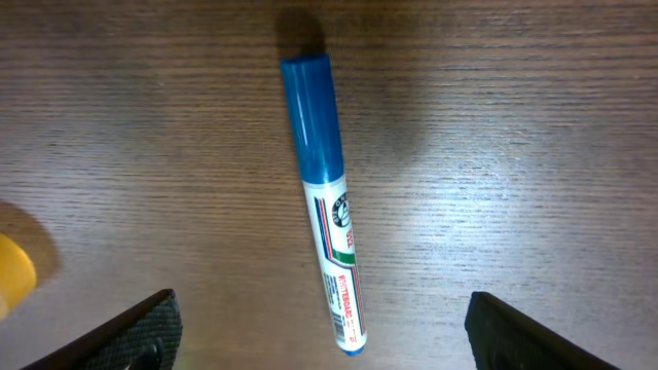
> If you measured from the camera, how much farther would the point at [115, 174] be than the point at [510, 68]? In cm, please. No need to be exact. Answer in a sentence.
I'd say 3 centimetres.
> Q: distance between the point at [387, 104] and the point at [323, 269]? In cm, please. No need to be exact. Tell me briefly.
Roughly 7 centimetres.
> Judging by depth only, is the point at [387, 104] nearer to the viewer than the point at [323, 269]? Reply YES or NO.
YES
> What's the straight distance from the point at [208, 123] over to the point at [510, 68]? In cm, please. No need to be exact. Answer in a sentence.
I get 10 centimetres.
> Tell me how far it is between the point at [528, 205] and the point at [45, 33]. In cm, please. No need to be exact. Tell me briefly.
Somewhere around 18 centimetres.
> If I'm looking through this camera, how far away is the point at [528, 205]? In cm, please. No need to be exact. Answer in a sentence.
I'd say 12 centimetres.
